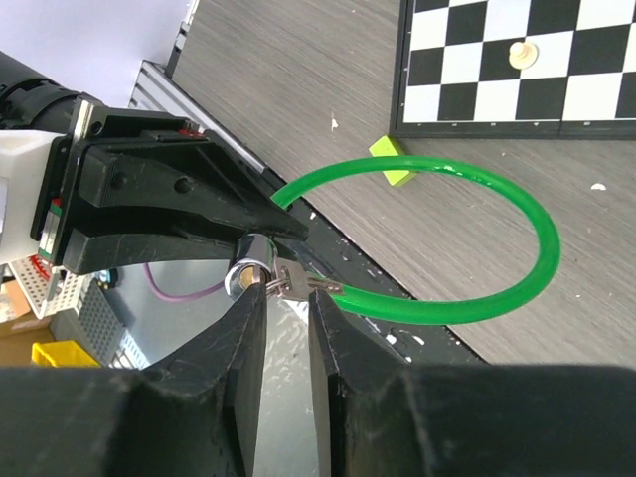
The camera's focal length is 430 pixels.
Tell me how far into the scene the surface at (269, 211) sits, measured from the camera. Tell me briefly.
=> Roughly 23.9 cm.
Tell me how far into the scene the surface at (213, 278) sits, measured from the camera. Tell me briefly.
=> Roughly 66.9 cm.
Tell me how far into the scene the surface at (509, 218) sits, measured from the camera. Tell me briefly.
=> Roughly 42.0 cm.
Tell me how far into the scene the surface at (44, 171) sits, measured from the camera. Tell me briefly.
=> Roughly 17.2 cm.
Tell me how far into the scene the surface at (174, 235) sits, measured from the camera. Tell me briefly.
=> Roughly 21.0 cm.
